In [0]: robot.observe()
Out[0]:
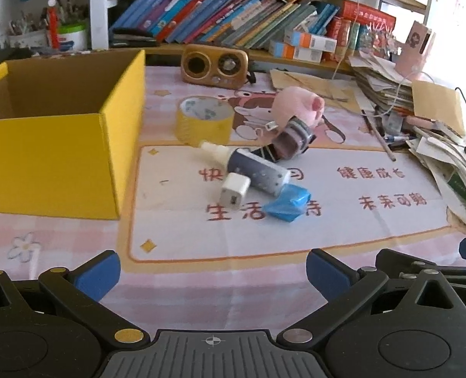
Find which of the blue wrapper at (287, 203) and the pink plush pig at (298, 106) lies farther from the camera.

Comparing the blue wrapper at (287, 203) with the pink plush pig at (298, 106), the object at greater depth is the pink plush pig.

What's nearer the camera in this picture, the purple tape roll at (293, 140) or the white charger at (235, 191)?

When the purple tape roll at (293, 140) and the white charger at (235, 191) are compared by distance to the camera, the closer is the white charger.

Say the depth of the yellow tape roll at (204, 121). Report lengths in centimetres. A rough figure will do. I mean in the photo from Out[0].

As far as I can tell, the yellow tape roll at (204, 121) is 37 centimetres from the camera.

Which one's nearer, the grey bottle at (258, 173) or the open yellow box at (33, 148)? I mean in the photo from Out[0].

The grey bottle at (258, 173) and the open yellow box at (33, 148) differ in depth, and the closer of them is the open yellow box.

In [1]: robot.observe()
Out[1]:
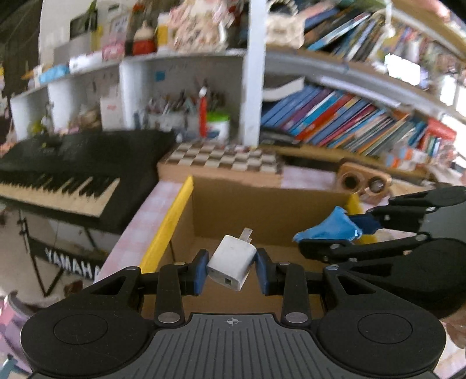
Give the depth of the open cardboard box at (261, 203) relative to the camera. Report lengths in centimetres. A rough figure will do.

The z-distance from the camera to the open cardboard box at (261, 203) is 31 centimetres.

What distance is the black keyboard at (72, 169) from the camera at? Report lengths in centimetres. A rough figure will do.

In this image, the depth of the black keyboard at (72, 169) is roughly 48 centimetres.

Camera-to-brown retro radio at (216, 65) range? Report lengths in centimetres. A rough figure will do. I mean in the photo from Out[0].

From where the picture was taken, the brown retro radio at (216, 65) is about 55 centimetres away.

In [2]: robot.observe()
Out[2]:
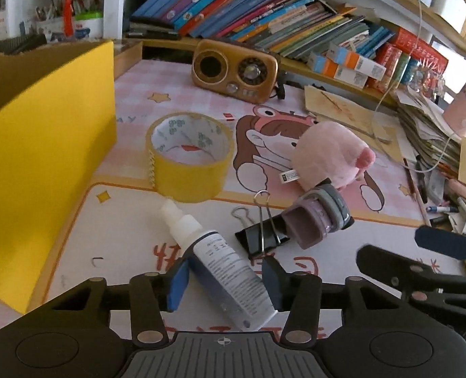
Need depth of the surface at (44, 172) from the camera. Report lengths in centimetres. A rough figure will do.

The distance between the lens and the surface at (44, 172) is 14 centimetres.

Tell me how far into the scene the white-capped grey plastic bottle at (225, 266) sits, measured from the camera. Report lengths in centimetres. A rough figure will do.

As far as I can tell, the white-capped grey plastic bottle at (225, 266) is 15 centimetres from the camera.

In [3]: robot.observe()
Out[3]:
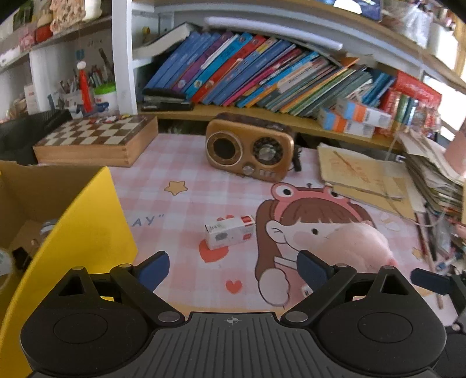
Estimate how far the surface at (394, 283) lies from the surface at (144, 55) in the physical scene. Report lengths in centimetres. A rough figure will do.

Measured in 3D, the distance from the surface at (144, 55) to the surface at (394, 283) is 55 centimetres.

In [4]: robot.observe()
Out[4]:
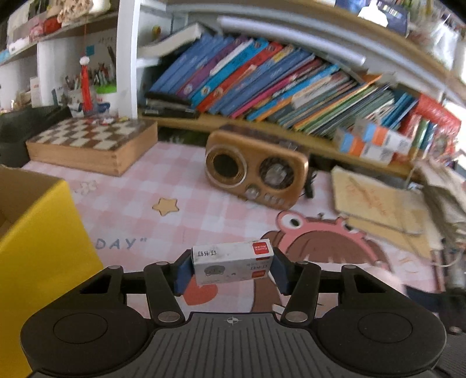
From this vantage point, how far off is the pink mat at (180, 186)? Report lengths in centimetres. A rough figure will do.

Along the camera's viewing axis, the pink mat at (180, 186) is 31 centimetres out.

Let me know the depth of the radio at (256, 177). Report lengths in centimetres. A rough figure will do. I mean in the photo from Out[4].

In camera coordinates, the radio at (256, 177) has a depth of 28 centimetres.

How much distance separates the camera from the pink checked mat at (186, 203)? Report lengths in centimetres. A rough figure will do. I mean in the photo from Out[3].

Looking through the camera, the pink checked mat at (186, 203) is about 30 centimetres away.

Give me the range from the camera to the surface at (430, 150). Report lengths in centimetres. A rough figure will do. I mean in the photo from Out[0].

The camera is separated from the surface at (430, 150) by 44 centimetres.

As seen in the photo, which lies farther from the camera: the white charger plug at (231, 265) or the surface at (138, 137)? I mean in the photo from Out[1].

Of the two, the white charger plug at (231, 265) and the surface at (138, 137), the farther is the surface at (138, 137).

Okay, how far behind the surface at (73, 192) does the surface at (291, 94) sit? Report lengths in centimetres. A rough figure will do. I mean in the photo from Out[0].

Behind the surface at (73, 192), at a greater camera distance, sits the surface at (291, 94), by 17 centimetres.

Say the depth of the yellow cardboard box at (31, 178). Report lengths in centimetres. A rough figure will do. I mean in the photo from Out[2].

The picture puts the yellow cardboard box at (31, 178) at a depth of 13 centimetres.

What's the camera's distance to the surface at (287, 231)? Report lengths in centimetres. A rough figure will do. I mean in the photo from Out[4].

The depth of the surface at (287, 231) is 27 centimetres.

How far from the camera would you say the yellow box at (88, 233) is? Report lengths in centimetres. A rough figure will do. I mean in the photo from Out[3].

The yellow box at (88, 233) appears at a camera distance of 14 centimetres.

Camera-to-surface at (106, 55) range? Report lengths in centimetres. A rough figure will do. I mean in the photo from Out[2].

Relative to the camera, the surface at (106, 55) sits at a depth of 19 centimetres.

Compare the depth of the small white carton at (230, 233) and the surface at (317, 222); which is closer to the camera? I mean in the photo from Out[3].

Of the surface at (317, 222) and the small white carton at (230, 233), the one nearer the lens is the small white carton at (230, 233).

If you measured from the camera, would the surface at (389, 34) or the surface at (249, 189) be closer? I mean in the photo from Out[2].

Out of the surface at (389, 34) and the surface at (249, 189), closest to the camera is the surface at (249, 189).

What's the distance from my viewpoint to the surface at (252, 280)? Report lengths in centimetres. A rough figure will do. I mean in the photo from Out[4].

The distance from the camera to the surface at (252, 280) is 21 centimetres.

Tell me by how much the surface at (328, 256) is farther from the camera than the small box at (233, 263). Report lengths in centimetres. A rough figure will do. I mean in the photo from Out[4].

The depth of the surface at (328, 256) exceeds that of the small box at (233, 263) by 12 centimetres.

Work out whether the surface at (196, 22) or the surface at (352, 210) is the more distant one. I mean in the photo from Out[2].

Given the surface at (196, 22) and the surface at (352, 210), the farther one from the lens is the surface at (196, 22).

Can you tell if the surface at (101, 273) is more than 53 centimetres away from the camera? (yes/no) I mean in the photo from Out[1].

No

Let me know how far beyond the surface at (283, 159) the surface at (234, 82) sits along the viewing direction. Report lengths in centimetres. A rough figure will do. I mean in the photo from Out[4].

Compared with the surface at (283, 159), the surface at (234, 82) is farther from the lens by 16 centimetres.

